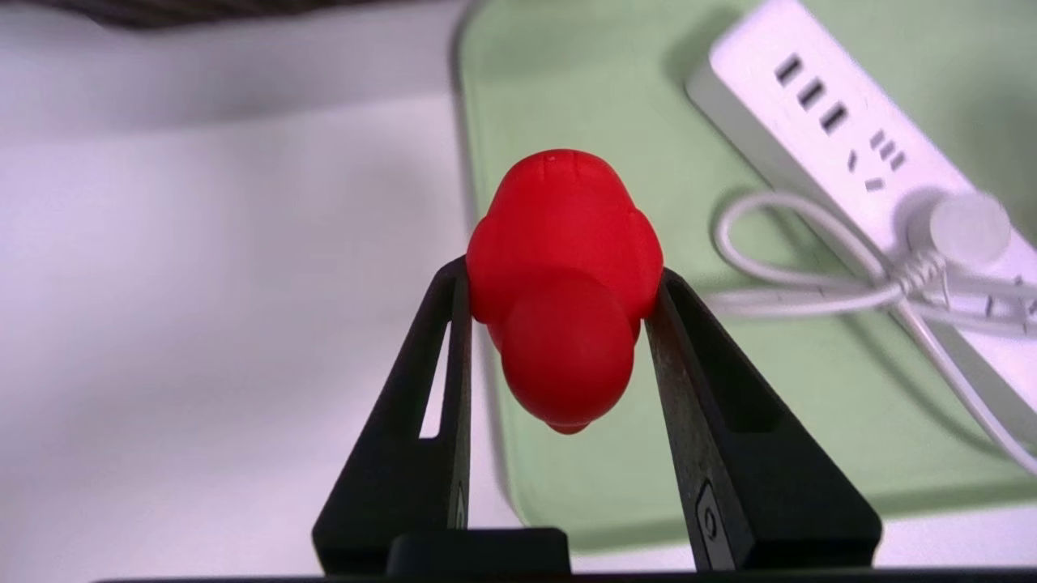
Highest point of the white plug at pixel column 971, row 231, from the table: 1.9 inches
